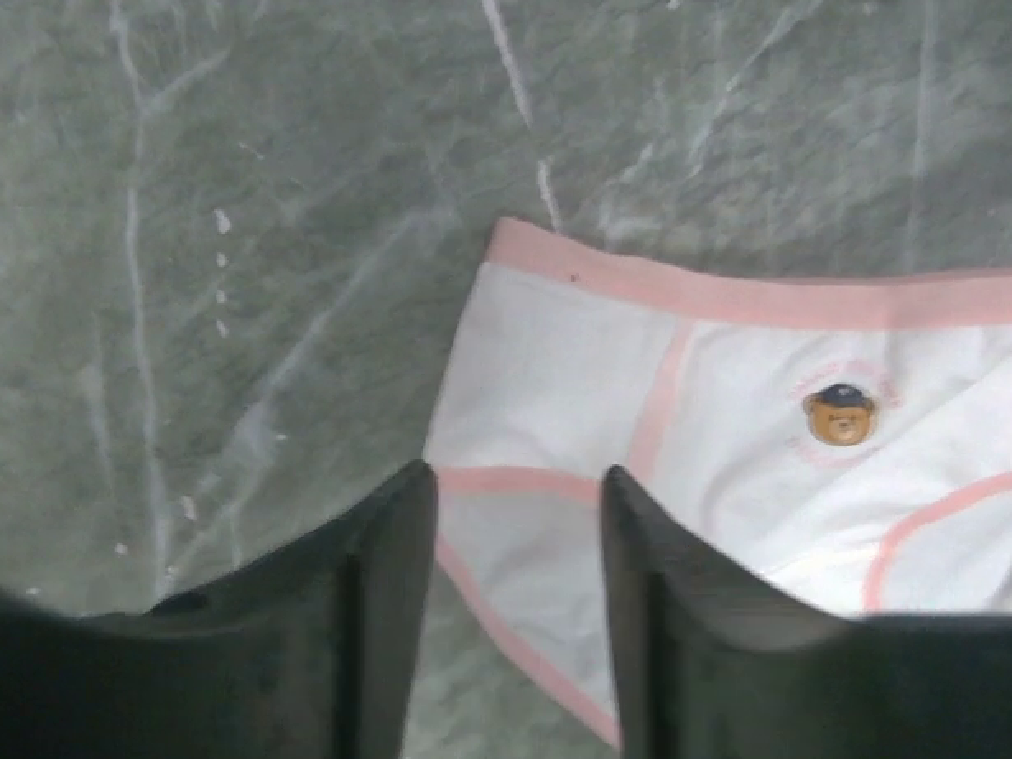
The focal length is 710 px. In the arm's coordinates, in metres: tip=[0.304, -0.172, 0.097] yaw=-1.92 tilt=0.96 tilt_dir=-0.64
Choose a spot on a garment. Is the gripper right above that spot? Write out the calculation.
Garment: at (940, 443)
Where the gripper would land: (425, 448)
Error right in the picture ≈ 0.229 m
Error up in the picture ≈ -0.001 m
Picture right, in the arm's axes = (cos(yaw), sin(yaw)) = (cos(-1.92), sin(-1.92)) = (-0.342, -0.940)
Picture up, in the arm's axes = (-sin(yaw), cos(yaw)) = (0.940, -0.342)
Move = error right * picture right + error up * picture up = 0.229 * (-0.342, -0.940) + (-0.001) * (0.940, -0.342) = (-0.079, -0.215) m
Target = tip + move = (0.304, -0.172) + (-0.079, -0.215) = (0.225, -0.387) m
Length of the move = sqrt((-0.079)^2 + (-0.215)^2) = 0.229 m
Lined up (within 0.02 m)? 0.229 >= 0.02, so no
